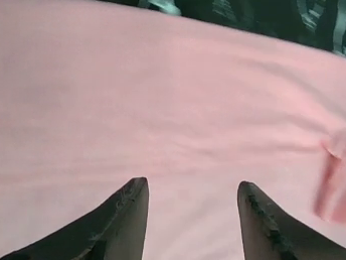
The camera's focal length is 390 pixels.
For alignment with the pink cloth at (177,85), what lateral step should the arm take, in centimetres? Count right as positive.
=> -1.4
